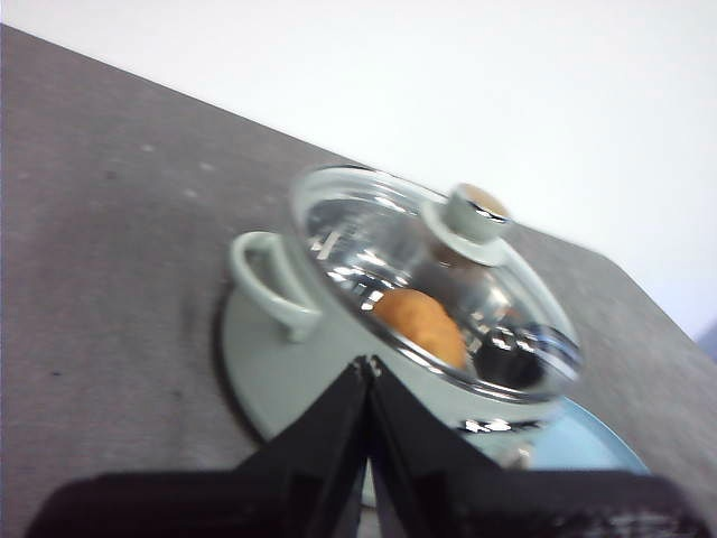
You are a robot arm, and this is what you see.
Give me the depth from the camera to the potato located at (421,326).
~13.9 in
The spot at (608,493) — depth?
~2.1 in
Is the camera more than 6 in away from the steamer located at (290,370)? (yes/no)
Yes
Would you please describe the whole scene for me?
A pale green pot with a clear, metal-rimmed lid sits on a dark grey surface, and a rounded orange-brown item shows through the lid. Part of a blue plate is visible beyond the pot on the right. The dark gripper fingers reach in from the bottom of the view, and the background is pale.
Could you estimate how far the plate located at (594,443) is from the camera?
~20.6 in
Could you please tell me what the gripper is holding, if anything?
Nothing that can be seen.
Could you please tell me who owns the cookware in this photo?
I'm afraid the photo doesn't show who owns it.
